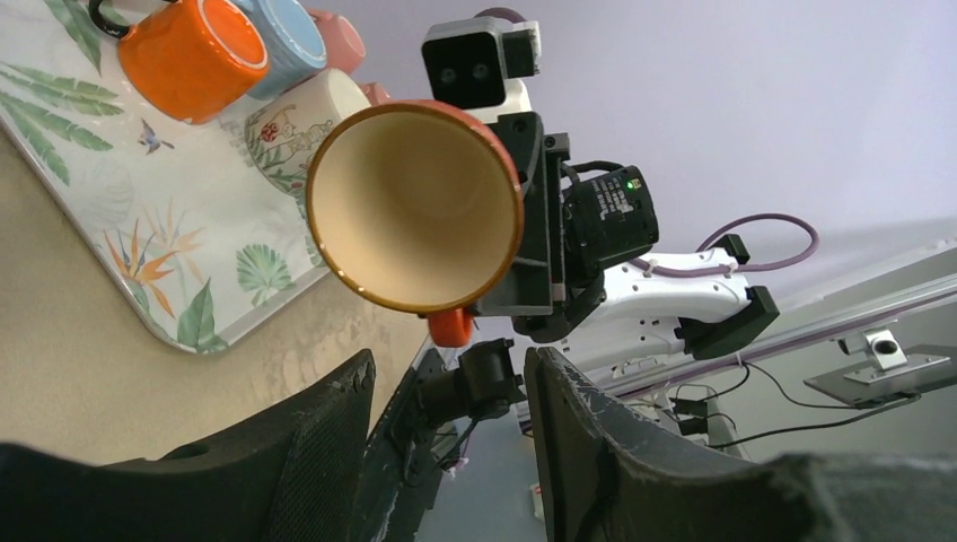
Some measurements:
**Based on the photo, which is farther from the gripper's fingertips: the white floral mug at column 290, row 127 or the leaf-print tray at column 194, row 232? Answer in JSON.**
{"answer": "white floral mug"}

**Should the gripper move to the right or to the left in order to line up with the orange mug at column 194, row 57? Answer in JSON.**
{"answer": "left"}

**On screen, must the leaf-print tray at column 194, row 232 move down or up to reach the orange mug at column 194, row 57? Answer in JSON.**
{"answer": "up"}

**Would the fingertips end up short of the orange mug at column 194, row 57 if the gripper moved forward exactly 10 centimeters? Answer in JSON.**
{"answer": true}

